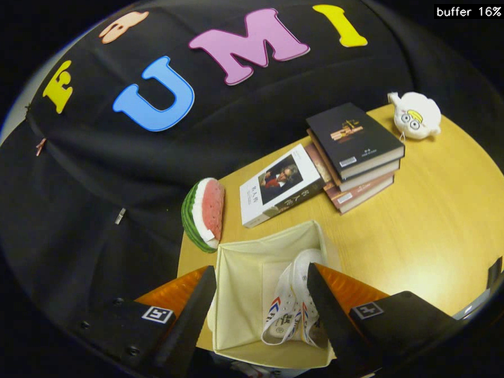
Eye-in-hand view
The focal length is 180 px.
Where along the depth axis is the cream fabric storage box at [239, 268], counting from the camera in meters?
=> About 0.333 m from the camera.
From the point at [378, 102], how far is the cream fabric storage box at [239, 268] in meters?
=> Around 0.942 m.
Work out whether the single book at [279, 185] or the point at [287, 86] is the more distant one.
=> The point at [287, 86] is further.
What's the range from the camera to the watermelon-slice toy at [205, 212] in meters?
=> Its depth is about 0.566 m.
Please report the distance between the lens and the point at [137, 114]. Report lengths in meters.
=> 0.597 m or so.
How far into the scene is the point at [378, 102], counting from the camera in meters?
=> The depth is 0.621 m.
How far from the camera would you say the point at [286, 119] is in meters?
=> Depth: 0.700 m.
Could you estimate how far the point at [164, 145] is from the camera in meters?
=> Approximately 0.731 m.
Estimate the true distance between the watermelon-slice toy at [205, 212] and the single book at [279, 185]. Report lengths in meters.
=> Around 0.251 m.
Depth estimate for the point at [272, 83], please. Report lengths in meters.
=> Roughly 0.584 m.
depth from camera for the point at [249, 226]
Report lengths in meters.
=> Approximately 0.536 m.
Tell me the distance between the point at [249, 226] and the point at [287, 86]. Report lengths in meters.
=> Best guess: 0.596 m.
